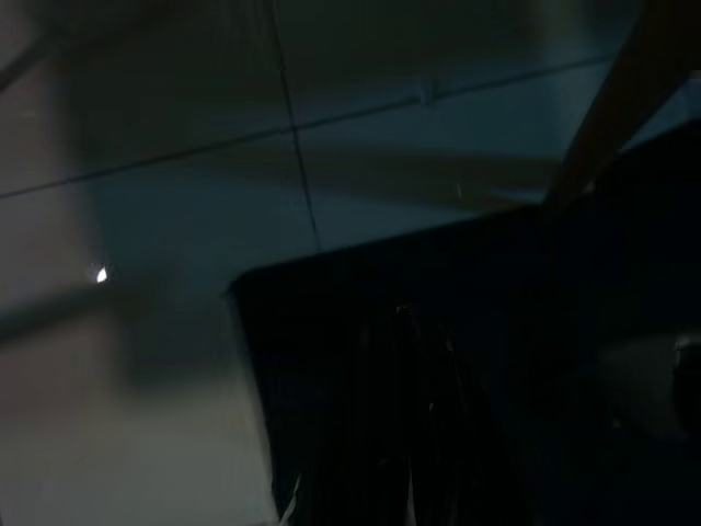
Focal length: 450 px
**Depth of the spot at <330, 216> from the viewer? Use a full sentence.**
Measured from the camera, the spot at <330, 216> is 69.4 centimeters away.

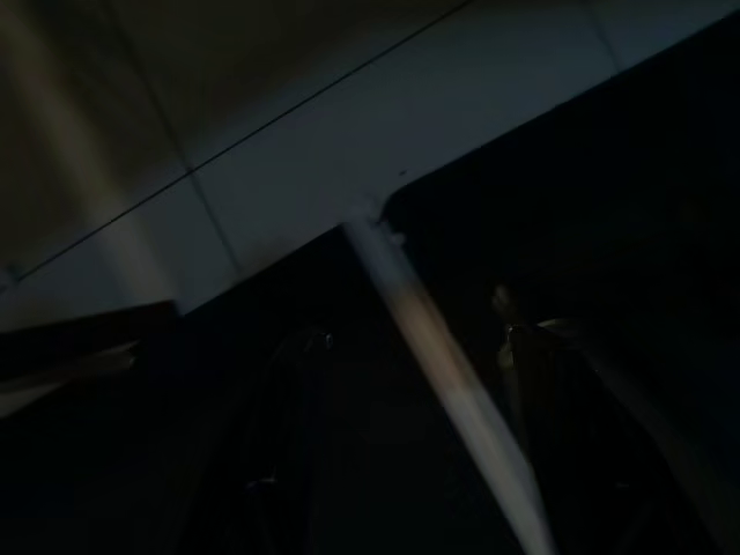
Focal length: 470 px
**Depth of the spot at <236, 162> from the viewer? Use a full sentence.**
Measured from the camera, the spot at <236, 162> is 70.1 centimeters away.

